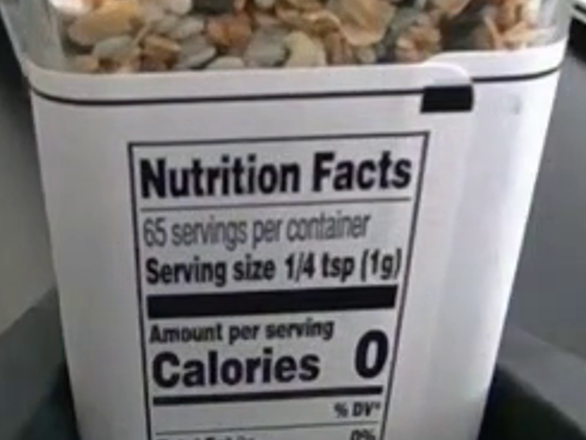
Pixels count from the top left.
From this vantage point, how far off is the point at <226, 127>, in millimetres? 63mm.
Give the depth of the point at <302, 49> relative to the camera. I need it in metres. 0.061m.
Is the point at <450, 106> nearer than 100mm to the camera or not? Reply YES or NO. YES.
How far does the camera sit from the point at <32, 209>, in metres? 0.513m.
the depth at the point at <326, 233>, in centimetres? 7.0cm.
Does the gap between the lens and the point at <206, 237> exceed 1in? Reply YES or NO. YES.
